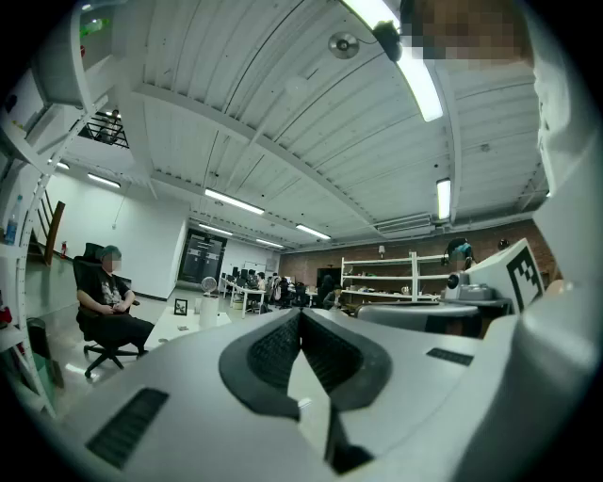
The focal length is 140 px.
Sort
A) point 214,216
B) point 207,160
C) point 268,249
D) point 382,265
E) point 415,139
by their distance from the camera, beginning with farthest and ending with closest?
point 268,249 > point 214,216 > point 382,265 > point 207,160 > point 415,139

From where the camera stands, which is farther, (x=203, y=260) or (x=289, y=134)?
(x=203, y=260)

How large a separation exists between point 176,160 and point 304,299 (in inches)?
203.09

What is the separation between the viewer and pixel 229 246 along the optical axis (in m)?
5.136

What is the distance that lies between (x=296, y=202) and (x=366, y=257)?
2820 millimetres

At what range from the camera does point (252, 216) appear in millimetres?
4289

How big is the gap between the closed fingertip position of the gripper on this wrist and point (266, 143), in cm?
197.8

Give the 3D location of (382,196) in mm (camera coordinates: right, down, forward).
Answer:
(1616, -866, 2508)

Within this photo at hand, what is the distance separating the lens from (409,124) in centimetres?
111.1

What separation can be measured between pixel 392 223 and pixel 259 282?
3.888 m

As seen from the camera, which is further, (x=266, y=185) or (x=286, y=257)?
(x=286, y=257)

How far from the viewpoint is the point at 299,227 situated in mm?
3582

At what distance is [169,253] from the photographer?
10.064 feet

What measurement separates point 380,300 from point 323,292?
155.6cm

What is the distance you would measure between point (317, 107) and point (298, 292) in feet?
16.110

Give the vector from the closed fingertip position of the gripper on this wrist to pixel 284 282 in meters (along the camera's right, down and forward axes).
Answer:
(-0.545, 1.443, 4.782)

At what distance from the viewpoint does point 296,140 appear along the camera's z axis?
5.379 ft

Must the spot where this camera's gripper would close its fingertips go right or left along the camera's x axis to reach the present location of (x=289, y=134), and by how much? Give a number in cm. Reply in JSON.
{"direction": "left", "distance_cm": 12.8}

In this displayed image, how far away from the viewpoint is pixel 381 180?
211.5cm

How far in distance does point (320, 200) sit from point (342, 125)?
173.7cm

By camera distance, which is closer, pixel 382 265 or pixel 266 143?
pixel 266 143

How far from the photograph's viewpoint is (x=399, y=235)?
3.559m

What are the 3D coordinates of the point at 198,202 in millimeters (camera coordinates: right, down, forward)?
(-2935, -1096, 3592)

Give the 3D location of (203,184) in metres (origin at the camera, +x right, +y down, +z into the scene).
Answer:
(-2.097, -1.224, 2.697)

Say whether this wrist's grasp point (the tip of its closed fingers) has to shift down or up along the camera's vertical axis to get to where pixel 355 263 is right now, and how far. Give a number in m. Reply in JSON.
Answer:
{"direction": "down", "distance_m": 0.631}

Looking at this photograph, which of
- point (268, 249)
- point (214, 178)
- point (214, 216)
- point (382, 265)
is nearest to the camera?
point (214, 178)

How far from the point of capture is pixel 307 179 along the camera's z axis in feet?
6.766
